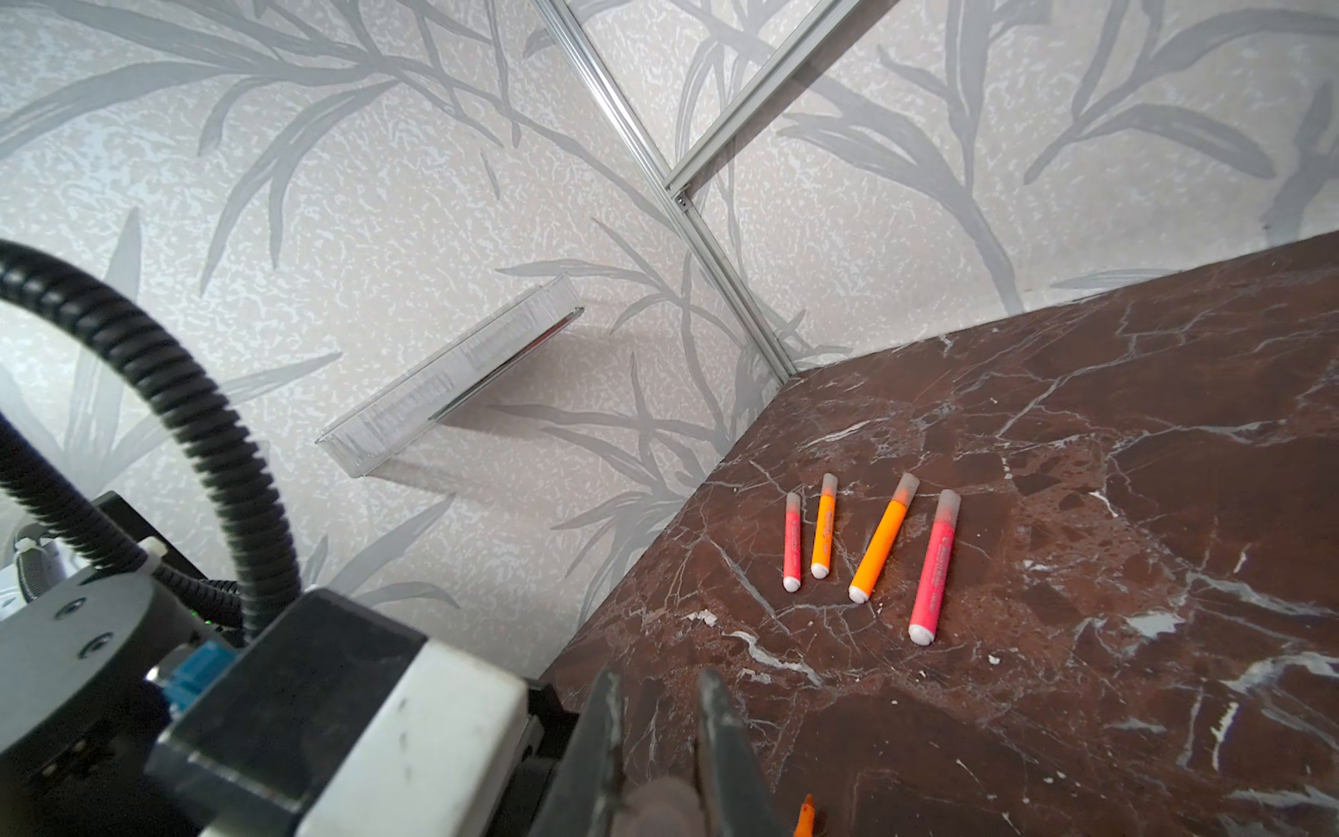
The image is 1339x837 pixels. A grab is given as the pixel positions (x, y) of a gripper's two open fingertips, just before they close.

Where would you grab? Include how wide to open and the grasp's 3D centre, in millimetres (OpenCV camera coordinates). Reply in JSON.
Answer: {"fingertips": [[854, 555], [918, 549]], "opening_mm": 56, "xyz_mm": [200, 104, 405]}

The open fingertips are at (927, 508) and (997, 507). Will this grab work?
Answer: No

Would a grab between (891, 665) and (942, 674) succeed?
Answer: No

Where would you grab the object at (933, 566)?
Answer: [[918, 565], [966, 565]]

